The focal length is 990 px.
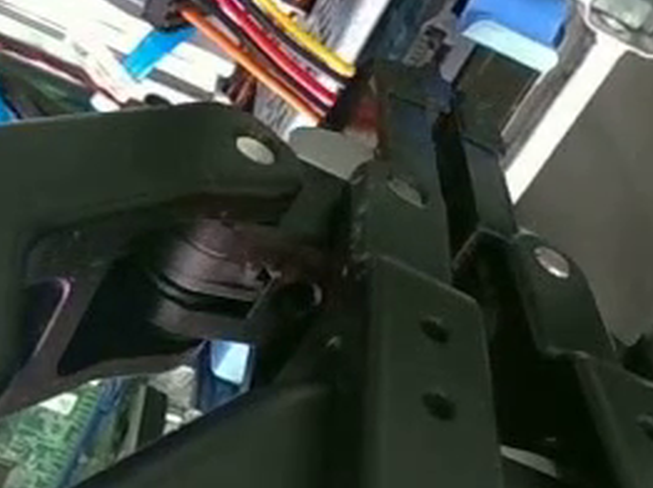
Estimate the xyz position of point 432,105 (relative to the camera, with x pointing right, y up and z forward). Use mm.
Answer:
(16, 21, 150)

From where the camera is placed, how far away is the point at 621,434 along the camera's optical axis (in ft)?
0.294

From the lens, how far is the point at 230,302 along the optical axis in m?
0.112

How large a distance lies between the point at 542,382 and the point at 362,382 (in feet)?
0.100

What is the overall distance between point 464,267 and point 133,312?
0.044 metres

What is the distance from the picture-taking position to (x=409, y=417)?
79 millimetres

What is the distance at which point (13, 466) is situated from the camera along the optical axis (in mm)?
423

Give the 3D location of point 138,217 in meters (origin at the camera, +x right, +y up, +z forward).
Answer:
(-0.018, 0.003, 0.094)

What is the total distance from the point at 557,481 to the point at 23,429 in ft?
1.162

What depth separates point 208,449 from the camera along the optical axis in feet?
0.252

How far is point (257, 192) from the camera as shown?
0.107 m

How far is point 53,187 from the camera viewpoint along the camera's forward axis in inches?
3.49

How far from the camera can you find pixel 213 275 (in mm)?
109

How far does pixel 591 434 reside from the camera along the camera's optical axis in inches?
3.59

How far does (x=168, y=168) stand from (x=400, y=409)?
0.036m

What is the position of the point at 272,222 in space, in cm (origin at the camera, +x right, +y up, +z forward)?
(-0.6, 0.2, 10.9)
